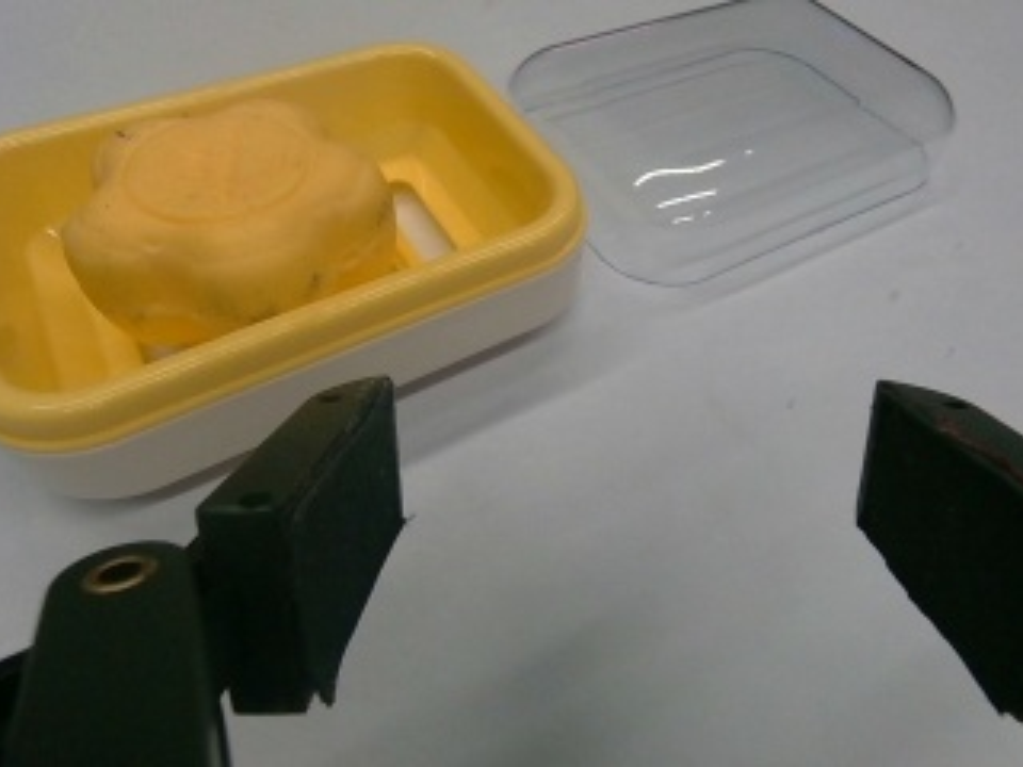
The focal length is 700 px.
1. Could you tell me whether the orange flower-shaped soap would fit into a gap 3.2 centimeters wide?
Nope
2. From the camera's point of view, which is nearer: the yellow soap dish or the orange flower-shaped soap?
The orange flower-shaped soap
